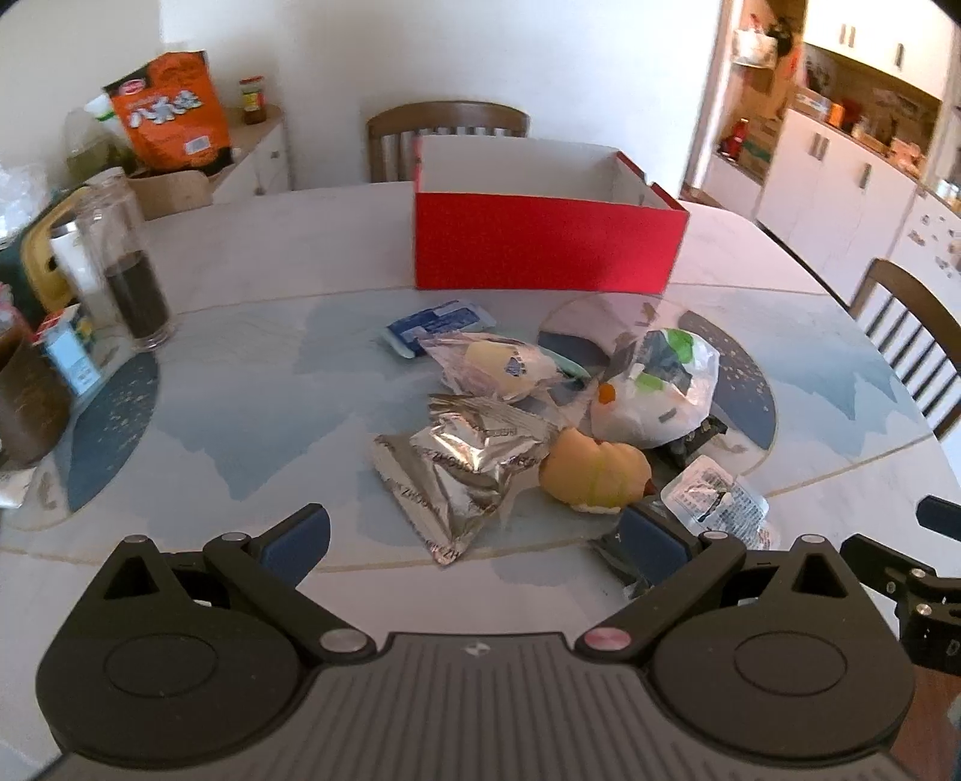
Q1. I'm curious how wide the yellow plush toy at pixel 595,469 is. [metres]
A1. about 0.046 m

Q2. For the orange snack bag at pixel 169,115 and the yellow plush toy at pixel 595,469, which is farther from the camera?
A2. the orange snack bag

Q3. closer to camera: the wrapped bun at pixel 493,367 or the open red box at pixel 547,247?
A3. the wrapped bun

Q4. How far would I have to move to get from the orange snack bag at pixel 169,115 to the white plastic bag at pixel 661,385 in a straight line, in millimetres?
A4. about 808 mm

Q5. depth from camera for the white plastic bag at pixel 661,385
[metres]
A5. about 0.287 m

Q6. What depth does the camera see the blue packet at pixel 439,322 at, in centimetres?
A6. about 39.3 cm

